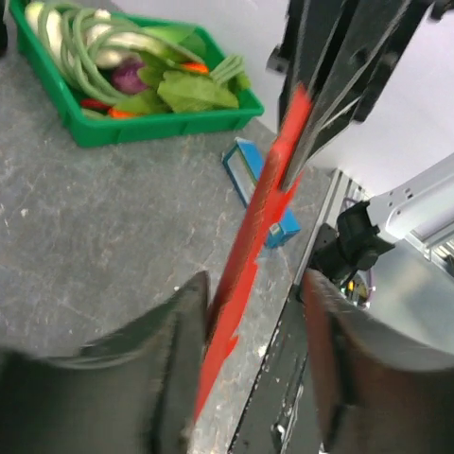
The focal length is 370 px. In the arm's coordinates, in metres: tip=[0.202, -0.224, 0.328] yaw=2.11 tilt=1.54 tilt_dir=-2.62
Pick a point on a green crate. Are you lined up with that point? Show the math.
Green crate: at (91, 132)
Where the gripper would land if it went straight down: (106, 422)
Error right in the picture ~ -0.111 m
Error up in the picture ~ 0.337 m
Picture right, in the arm's axes = (cos(yaw), sin(yaw)) = (cos(2.11), sin(2.11)) = (-0.513, 0.858)
Picture up, in the arm's axes = (-sin(yaw), cos(yaw)) = (-0.858, -0.513)
Move = error right * picture right + error up * picture up = -0.111 * (-0.513, 0.858) + 0.337 * (-0.858, -0.513) = (-0.232, -0.268) m
New position = tip + move = (0.202, -0.224) + (-0.232, -0.268) = (-0.030, -0.492) m
Distance to move = sqrt((-0.232)**2 + (-0.268)**2) = 0.354 m
Lined up (within 0.02 m)? 0.354 >= 0.02, so no
